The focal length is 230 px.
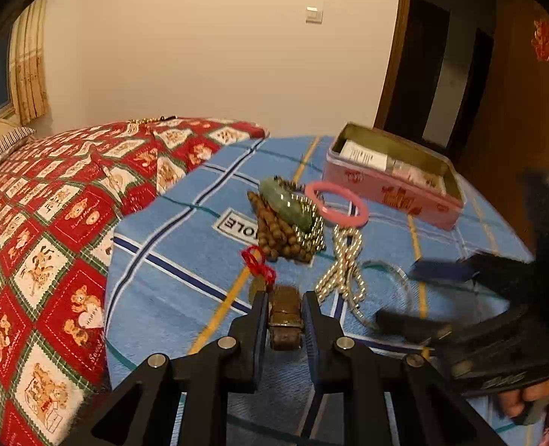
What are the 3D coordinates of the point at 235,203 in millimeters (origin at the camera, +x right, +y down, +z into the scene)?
(-41, -21, 246)

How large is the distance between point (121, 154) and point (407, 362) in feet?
1.499

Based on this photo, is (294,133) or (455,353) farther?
(294,133)

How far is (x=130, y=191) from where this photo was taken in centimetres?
26.1

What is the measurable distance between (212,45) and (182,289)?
1481 mm

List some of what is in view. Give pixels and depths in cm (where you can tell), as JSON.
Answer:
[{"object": "green jade bangle", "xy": [287, 204]}, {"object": "red patchwork quilt", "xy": [48, 213]}, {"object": "brown leather watch strap", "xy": [285, 319], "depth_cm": 10.5}, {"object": "blue plaid cloth", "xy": [176, 265], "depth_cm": 16.5}, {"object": "dark doorway", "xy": [432, 73], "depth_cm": 189.9}, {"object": "red knot charm", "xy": [259, 267], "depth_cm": 18.2}]

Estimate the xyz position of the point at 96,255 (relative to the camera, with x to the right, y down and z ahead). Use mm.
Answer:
(-185, 29, 187)

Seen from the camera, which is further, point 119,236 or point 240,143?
point 240,143

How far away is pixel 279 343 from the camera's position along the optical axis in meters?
0.097

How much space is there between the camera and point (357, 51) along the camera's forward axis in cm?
95.9

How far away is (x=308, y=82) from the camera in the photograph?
1.147 metres

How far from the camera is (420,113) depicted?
2.301 metres

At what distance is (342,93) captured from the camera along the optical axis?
1.149 meters

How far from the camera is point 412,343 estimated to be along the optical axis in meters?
0.139

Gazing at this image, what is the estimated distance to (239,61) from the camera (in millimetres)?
1121

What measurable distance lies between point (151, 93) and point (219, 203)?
163.0cm

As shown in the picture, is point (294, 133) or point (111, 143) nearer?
point (111, 143)

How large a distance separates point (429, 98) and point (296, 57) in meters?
2.209
